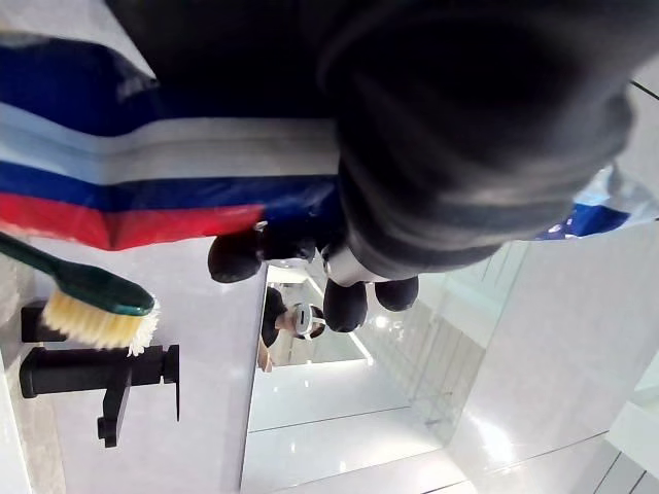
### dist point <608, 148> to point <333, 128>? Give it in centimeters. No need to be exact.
5 cm

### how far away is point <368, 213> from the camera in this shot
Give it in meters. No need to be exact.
0.07 m

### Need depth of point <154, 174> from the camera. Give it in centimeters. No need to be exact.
7 cm

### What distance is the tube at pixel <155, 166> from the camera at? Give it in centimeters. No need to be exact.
7 cm

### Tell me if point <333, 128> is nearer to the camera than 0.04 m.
no

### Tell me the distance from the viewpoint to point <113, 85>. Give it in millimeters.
56 mm

